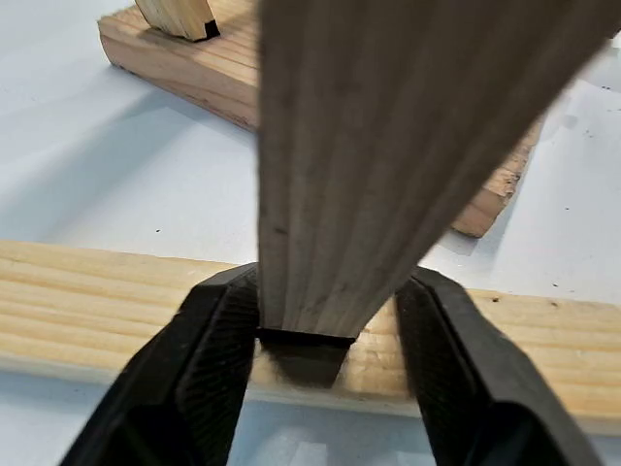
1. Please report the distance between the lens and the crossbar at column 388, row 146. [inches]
About 1.4 inches.
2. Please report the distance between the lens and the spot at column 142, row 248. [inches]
About 4.7 inches.
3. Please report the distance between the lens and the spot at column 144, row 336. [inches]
About 3.4 inches.
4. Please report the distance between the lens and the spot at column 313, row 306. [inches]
About 2.7 inches.
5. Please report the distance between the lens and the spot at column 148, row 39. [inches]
About 6.4 inches.
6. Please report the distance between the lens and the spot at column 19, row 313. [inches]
About 3.5 inches.
